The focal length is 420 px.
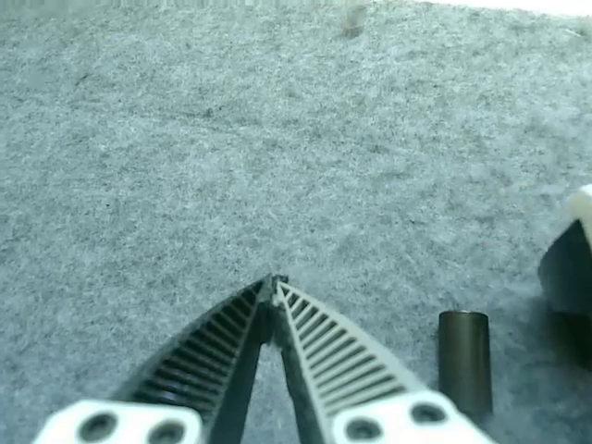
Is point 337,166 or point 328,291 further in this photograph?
point 337,166

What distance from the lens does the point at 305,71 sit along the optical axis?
0.750ft

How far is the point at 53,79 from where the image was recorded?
0.833 ft

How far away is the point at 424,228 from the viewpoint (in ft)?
0.602

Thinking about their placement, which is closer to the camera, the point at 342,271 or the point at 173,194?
the point at 342,271

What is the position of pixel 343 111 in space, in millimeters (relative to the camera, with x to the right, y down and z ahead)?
(25, -56, 214)

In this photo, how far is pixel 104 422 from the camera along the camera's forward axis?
7.0 cm

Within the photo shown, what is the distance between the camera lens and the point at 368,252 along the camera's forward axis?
18.2 cm

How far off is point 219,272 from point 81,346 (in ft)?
0.222

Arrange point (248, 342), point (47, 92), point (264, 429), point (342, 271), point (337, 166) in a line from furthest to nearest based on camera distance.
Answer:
point (47, 92), point (337, 166), point (342, 271), point (264, 429), point (248, 342)

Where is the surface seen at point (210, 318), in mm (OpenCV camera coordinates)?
(-22, 25, 106)

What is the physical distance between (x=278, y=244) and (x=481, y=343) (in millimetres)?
90

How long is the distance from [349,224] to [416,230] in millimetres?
30

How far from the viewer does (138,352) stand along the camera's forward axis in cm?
17.9

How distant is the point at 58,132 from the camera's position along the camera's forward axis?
236 mm

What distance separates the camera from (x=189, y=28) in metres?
0.255

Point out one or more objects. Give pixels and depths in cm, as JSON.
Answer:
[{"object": "dark sleeve", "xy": [464, 360], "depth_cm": 14.8}]

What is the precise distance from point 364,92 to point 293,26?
65mm
